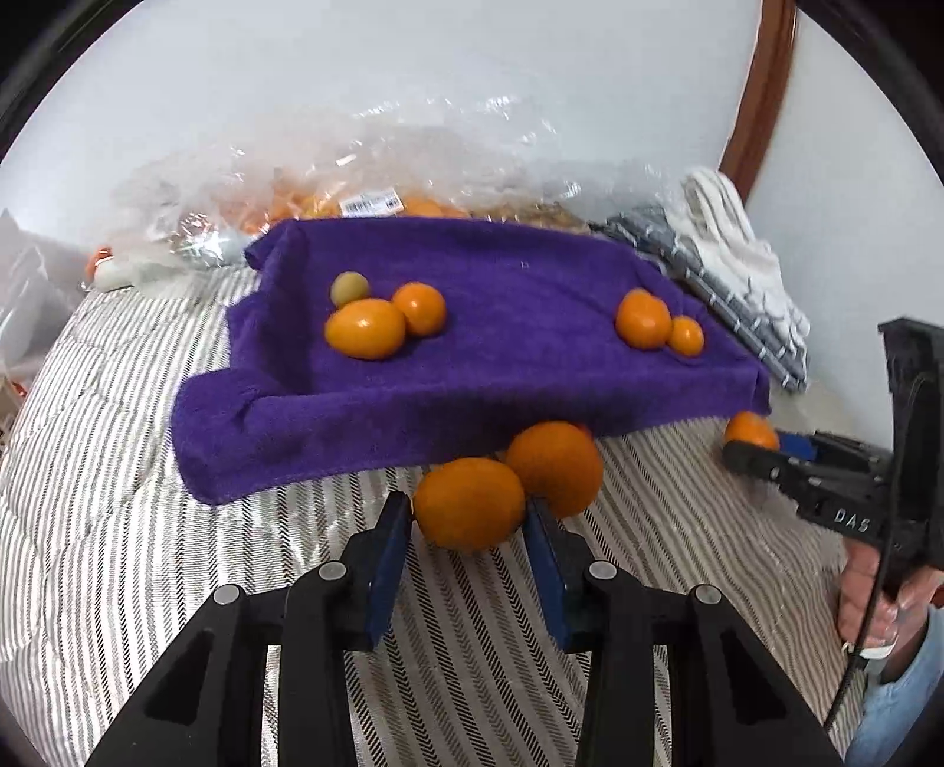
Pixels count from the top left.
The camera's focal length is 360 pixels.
Prompt: Estimate the distance between the camera and the purple towel. Report lengths in centimetres. Reply in plain English.
Response: About 21.9 cm from the camera.

Prompt: Estimate the distance between the camera and the smooth oval orange fruit @ (x=470, y=501). Report lengths in centimetres. Reply in plain English.
Response: About 10.5 cm from the camera.

Prompt: How far does the white barcode label @ (x=371, y=203) lie from the point of view of this shot (centimetres)? Reply in plain English.
Response: 30.0 cm from the camera.

Prompt: The smooth oval orange fruit @ (x=470, y=501) width (centimetres)? Reply in plain English.
Response: Maybe 3.5 cm.

